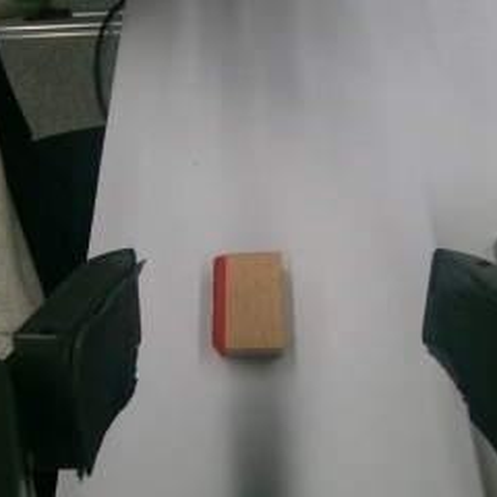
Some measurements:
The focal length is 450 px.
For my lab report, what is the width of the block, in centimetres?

2.4 centimetres

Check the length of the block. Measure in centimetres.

3.6 centimetres

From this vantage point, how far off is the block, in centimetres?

16.2 centimetres

